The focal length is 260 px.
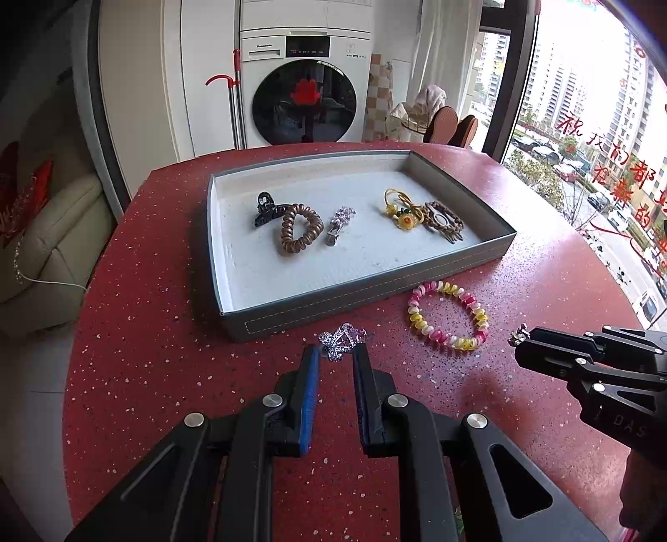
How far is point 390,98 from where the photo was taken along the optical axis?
1079mm

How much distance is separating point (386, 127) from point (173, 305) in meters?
1.15

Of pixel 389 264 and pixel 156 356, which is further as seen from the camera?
pixel 389 264

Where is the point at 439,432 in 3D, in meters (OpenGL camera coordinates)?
(0.032, -0.046, -0.067)

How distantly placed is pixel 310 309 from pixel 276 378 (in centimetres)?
5.1

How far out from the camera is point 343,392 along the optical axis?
0.500 ft

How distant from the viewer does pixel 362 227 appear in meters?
0.25

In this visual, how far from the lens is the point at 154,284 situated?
0.20m

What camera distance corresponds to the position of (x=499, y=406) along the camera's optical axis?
0.14 m

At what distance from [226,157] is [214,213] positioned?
8.94 inches

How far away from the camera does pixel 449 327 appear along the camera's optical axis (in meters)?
0.19

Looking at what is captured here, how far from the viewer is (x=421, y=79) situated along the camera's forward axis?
0.92 metres

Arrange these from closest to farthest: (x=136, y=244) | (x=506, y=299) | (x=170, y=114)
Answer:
1. (x=506, y=299)
2. (x=136, y=244)
3. (x=170, y=114)

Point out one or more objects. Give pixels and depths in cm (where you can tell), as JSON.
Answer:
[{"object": "silver clip", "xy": [340, 223], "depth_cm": 24.4}, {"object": "grey tray", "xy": [359, 298], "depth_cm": 18.3}, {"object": "pink heart stone", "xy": [342, 340], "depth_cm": 13.1}, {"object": "bracelet", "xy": [448, 315]}, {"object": "yellow flower tie", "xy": [402, 213]}, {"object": "brown coil hair tie", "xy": [301, 229]}]

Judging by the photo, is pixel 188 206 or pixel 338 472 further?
pixel 188 206

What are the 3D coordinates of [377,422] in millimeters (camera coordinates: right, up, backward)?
(13, -43, -72)

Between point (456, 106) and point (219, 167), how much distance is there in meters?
1.13

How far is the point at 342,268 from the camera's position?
0.22m
